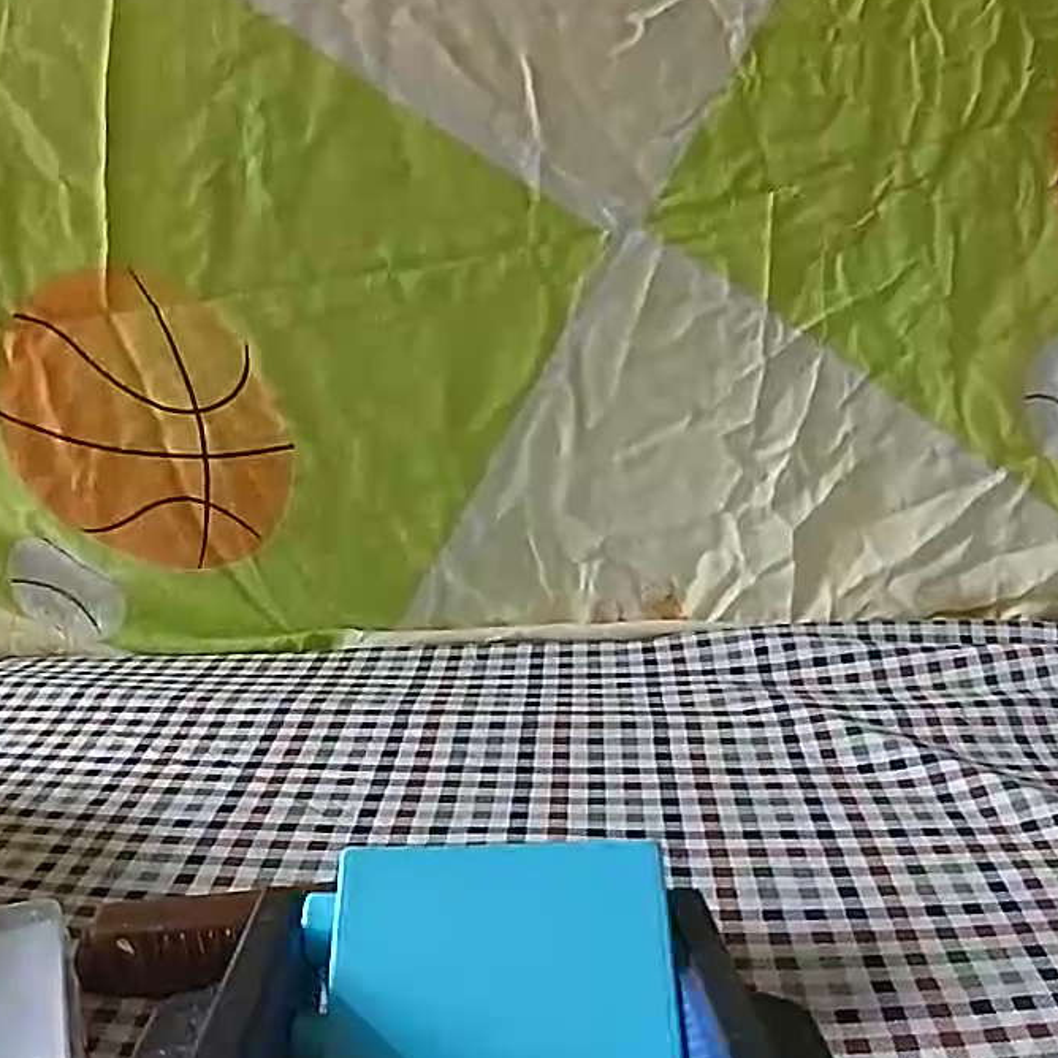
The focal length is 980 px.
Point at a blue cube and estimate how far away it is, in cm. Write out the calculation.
Pixel: (494, 984)
Edge pixels: (323, 1007), (675, 998)
Size in pixels = √((675 - 323)² + (1007 - 998)²) = 352 px
Real size ≈ 3.7 cm
Distance from the camera = focal length · real size / size in pixels = 980 · 3.7 / 352 = 10.3 cm
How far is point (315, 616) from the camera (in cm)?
50.7
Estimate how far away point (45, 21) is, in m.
0.366
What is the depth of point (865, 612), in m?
0.487
